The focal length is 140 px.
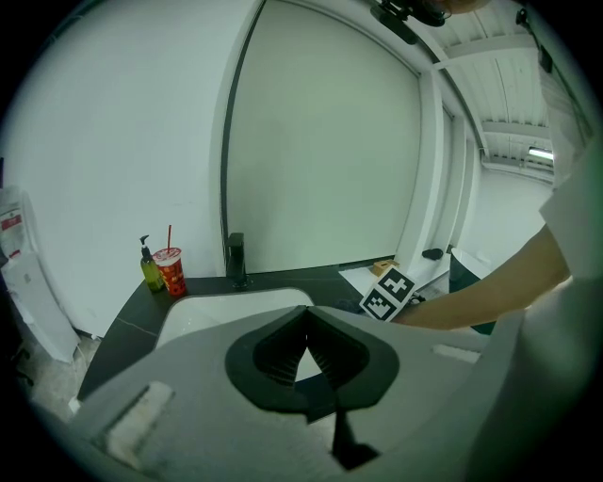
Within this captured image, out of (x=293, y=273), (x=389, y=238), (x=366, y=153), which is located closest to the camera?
(x=293, y=273)

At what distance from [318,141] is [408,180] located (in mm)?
901

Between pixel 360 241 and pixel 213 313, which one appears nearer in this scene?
pixel 213 313

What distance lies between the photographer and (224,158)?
1.889 ft

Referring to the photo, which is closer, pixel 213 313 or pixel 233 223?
pixel 213 313

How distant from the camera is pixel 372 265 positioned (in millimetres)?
1231

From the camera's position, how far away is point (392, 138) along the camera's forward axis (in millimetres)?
831

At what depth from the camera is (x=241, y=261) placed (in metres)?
0.40

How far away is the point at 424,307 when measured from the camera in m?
0.18

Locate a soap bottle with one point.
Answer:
(152, 271)

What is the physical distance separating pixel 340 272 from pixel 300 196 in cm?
71.4

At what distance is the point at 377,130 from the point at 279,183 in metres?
0.78

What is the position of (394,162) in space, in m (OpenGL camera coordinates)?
(0.710, 0.580, -0.910)

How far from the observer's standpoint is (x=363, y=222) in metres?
1.00

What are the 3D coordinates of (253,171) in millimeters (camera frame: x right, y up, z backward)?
(-241, 325, -647)

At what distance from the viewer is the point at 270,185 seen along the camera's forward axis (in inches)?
27.61

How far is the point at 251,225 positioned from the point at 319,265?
554 mm

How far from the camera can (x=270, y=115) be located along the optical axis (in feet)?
1.86
